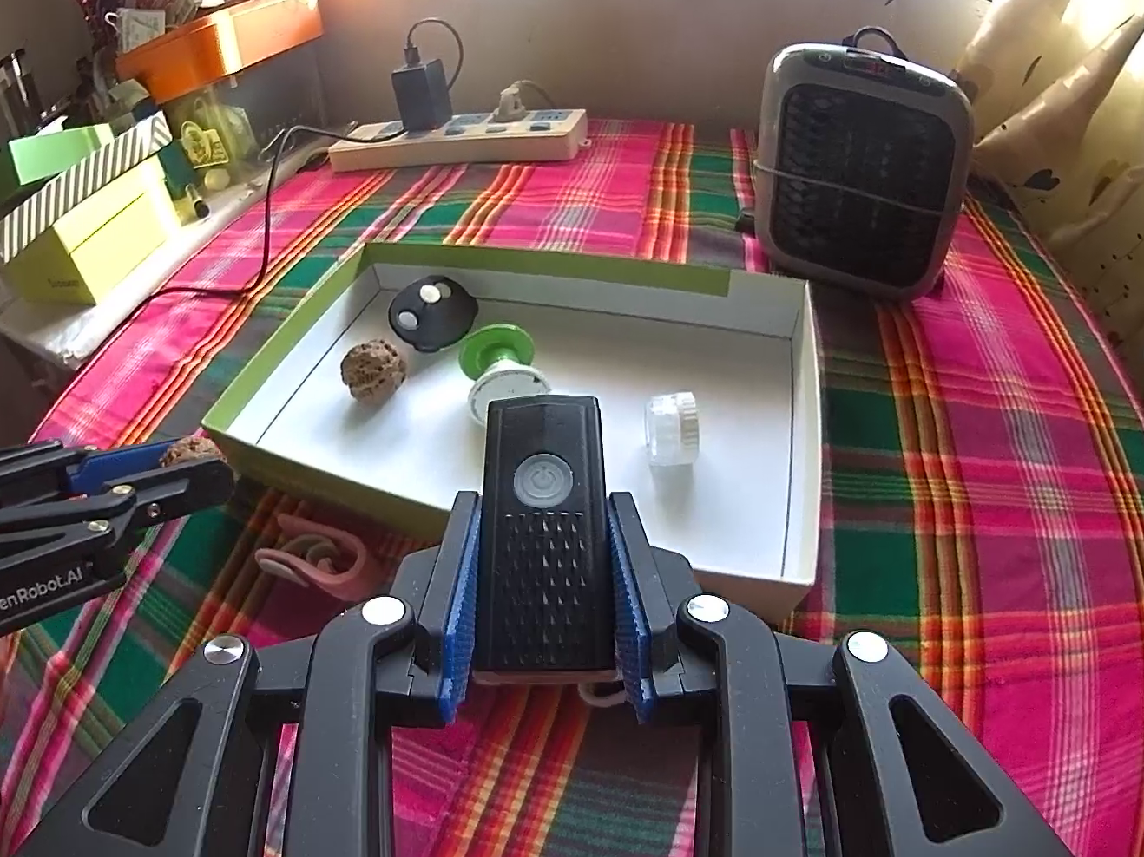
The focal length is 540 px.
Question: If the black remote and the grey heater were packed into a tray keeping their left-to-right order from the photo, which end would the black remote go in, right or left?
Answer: left

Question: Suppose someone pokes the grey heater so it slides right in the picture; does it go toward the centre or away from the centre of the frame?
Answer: away from the centre

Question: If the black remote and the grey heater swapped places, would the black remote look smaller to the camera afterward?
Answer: yes

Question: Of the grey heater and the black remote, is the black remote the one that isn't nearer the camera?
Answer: no

